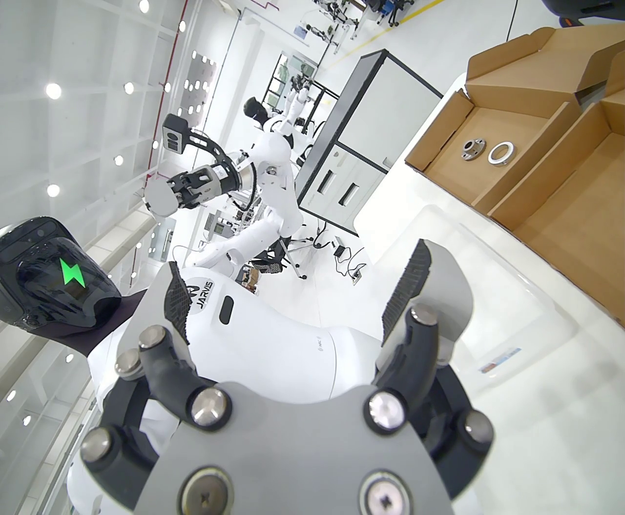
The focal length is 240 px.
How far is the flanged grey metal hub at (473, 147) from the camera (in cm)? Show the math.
True size ≈ 5.7 cm
Opposite edges: (463, 158), (482, 139)
Apparent size = √((482 − 463)² + (158 − 139)²) = 27 px
Depth = focal length × true size ÷ apparent size = 240 × 5.7 ÷ 27 = 50.7 cm
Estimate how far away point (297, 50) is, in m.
4.23
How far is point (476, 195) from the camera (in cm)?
47.9
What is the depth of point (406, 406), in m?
0.06
